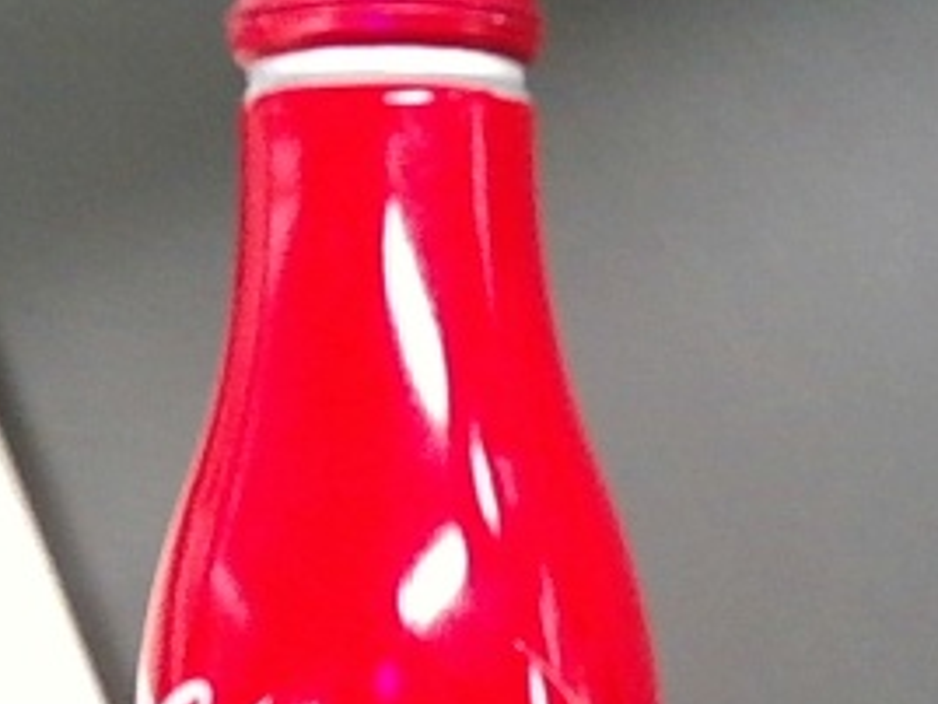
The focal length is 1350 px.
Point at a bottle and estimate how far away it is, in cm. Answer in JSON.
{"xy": [393, 691], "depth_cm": 11.1}
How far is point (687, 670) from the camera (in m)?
0.478
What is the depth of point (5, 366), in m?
0.462
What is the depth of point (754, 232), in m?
0.456
